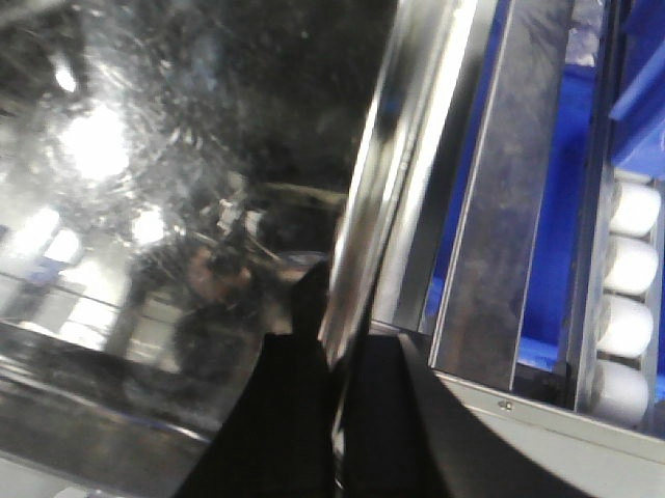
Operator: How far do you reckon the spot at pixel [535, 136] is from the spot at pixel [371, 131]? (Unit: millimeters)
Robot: The 3D distance between the spot at pixel [535, 136] and the spot at pixel [371, 131] comes to 128mm.
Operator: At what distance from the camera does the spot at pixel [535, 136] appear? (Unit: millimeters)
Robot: In camera coordinates, the spot at pixel [535, 136] has a depth of 281mm.
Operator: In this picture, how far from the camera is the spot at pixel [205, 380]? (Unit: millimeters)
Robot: From the lens, the spot at pixel [205, 380] is about 299mm away.
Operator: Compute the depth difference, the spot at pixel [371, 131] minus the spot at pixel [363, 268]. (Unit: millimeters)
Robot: Along the viewing axis, the spot at pixel [371, 131] lies beyond the spot at pixel [363, 268] by 82mm.
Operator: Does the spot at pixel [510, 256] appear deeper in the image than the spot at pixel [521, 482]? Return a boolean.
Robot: true
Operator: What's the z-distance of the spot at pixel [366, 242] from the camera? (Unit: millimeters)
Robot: From where the picture was taken, the spot at pixel [366, 242] is about 125mm away.
